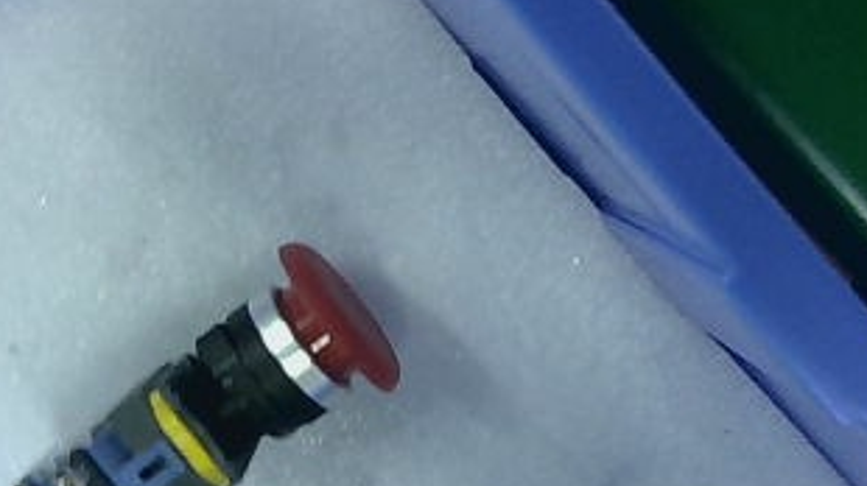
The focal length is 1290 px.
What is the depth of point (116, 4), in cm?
27.6
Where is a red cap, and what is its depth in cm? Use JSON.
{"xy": [328, 314], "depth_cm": 26.4}
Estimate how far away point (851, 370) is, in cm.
18.6
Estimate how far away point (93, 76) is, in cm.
27.9
